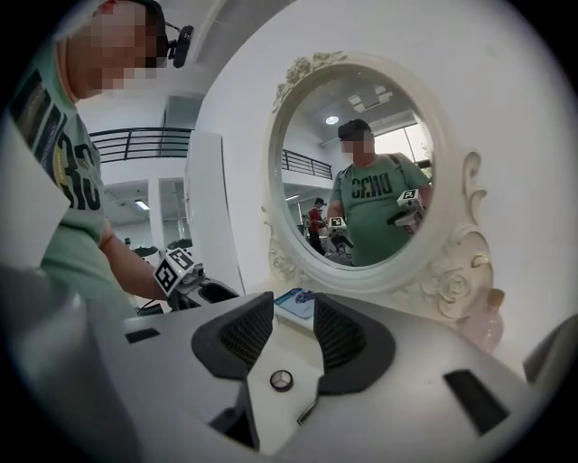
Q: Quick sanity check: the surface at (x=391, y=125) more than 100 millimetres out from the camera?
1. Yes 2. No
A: 1
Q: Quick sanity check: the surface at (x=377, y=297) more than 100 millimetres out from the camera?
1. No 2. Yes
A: 2
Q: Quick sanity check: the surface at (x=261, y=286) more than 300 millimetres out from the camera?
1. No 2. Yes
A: 2
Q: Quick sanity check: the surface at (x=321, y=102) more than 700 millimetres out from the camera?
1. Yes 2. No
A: 2
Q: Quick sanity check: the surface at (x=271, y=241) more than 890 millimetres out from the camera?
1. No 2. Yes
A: 1
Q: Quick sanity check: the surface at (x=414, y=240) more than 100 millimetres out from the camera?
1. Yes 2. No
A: 1
